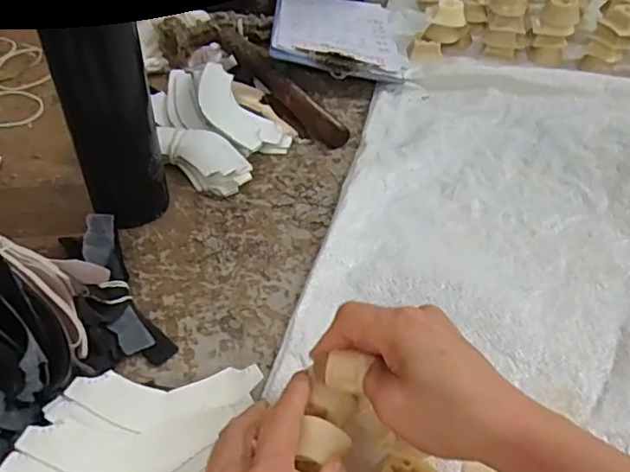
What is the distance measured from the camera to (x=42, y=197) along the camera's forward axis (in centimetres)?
51.9

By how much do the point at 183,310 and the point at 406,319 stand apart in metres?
0.194

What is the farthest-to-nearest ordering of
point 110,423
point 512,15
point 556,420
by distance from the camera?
point 512,15, point 110,423, point 556,420

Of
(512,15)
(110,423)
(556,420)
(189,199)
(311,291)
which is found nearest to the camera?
(556,420)

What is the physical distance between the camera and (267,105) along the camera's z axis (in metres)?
0.612

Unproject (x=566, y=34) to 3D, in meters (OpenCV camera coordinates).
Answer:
(0.295, -0.237, 0.682)

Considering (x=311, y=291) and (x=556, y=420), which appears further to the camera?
(x=311, y=291)

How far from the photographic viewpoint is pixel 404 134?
58.4cm

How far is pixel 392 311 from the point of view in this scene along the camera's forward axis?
0.297 m

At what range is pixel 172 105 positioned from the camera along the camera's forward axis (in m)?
0.586

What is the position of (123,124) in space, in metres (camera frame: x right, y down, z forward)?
(-0.143, -0.083, 0.435)

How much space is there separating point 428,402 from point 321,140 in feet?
1.150

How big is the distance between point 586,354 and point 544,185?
0.606ft

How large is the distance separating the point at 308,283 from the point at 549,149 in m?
0.293

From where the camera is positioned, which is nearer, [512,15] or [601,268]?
[601,268]

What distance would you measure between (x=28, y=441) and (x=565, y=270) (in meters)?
0.394

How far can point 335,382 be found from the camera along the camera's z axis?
31.2cm

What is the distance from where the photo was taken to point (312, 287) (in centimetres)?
43.4

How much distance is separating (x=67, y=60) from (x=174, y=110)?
0.635 ft

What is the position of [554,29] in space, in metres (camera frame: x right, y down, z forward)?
(0.280, -0.242, 0.680)

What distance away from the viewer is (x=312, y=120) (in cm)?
58.2

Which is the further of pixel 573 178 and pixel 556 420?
pixel 573 178

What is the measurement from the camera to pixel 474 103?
2.052 ft
